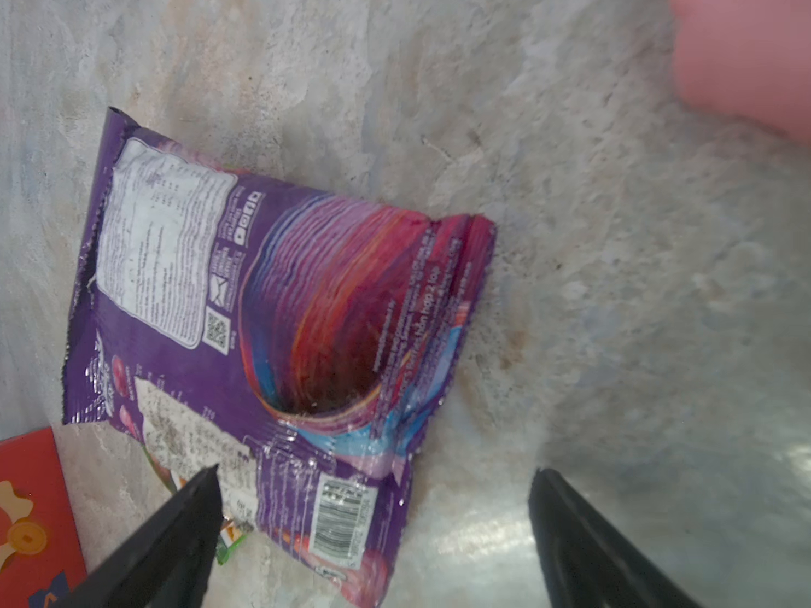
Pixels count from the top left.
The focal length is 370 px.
> sideways + vertical offset from gripper axis to the purple packet at (x=272, y=308)
0.03 m to the left and 0.03 m up.
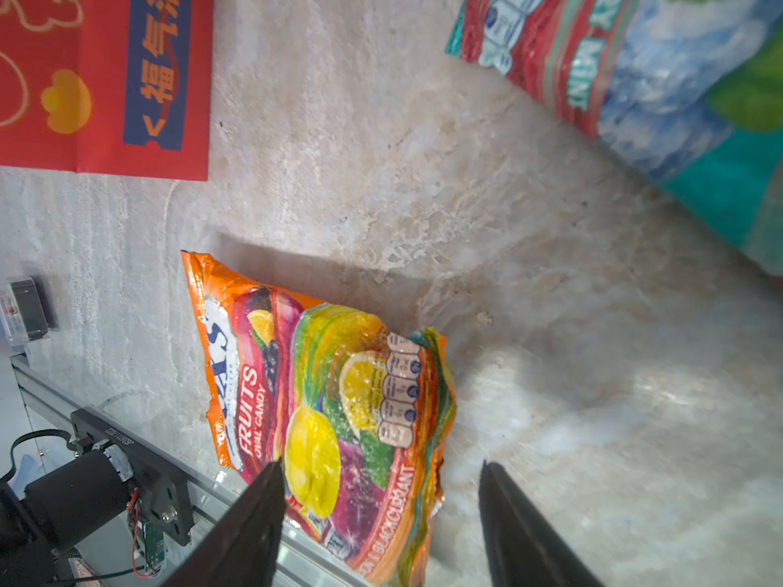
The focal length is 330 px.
> sideways + vertical offset from gripper axis to the red paper gift bag at (x=73, y=84)
0.11 m to the left and 0.10 m up.
